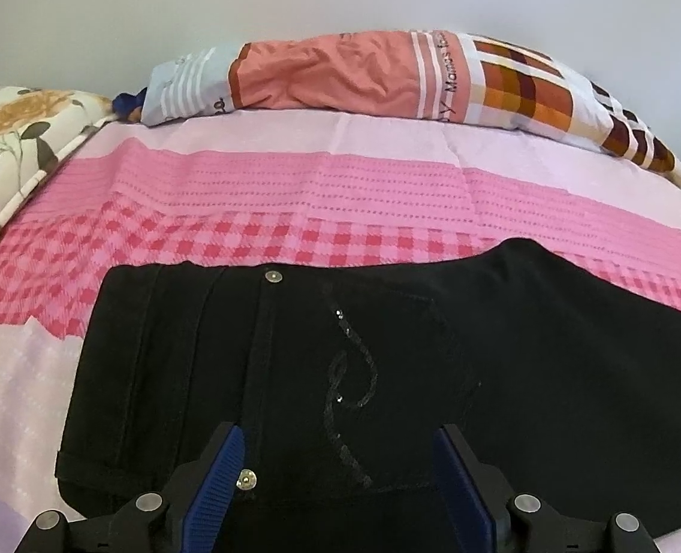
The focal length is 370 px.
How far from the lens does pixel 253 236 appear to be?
11.96 inches

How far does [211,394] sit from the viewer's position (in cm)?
16.0

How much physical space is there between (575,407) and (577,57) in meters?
0.718

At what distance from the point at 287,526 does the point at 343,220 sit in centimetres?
24.6

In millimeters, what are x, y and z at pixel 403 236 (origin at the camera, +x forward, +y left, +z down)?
(308, -52, -34)

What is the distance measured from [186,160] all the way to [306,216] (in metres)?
0.201

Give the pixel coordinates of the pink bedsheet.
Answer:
(275,191)

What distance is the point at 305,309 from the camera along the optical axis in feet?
0.650

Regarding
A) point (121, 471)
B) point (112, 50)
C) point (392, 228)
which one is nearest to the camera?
point (121, 471)

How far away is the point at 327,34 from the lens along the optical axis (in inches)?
22.33

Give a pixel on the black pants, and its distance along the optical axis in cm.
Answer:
(545,359), 20.4 cm

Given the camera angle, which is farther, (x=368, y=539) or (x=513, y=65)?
(x=513, y=65)

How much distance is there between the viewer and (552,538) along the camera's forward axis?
52 mm

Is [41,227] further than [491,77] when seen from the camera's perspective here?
No

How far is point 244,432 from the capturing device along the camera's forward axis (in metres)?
0.152

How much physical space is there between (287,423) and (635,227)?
0.478 metres

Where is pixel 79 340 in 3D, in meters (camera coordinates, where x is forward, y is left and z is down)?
(0.202, 0.176, 0.037)

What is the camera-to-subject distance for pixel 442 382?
18.5 cm

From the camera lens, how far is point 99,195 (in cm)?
36.4
